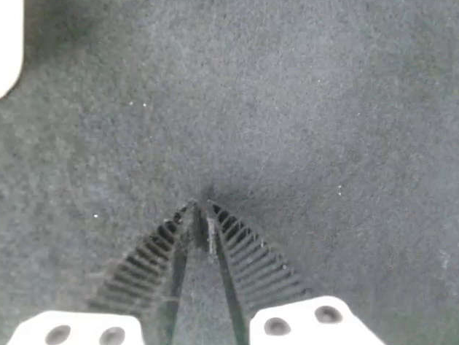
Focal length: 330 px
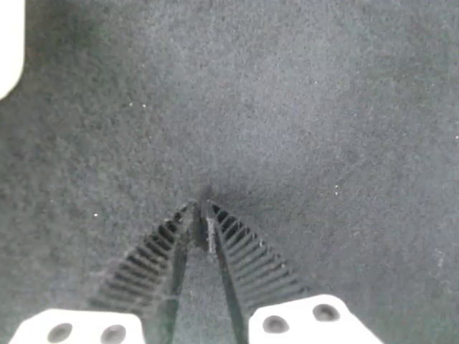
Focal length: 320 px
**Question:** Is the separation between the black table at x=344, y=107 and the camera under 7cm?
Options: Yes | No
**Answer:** No

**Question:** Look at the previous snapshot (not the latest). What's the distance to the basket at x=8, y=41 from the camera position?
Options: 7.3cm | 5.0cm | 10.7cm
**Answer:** 10.7cm

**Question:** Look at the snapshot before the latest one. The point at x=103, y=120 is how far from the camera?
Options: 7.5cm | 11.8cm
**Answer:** 11.8cm

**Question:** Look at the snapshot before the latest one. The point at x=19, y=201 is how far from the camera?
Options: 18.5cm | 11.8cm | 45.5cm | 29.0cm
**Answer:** 11.8cm

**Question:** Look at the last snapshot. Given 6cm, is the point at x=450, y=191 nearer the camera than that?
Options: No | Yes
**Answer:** No

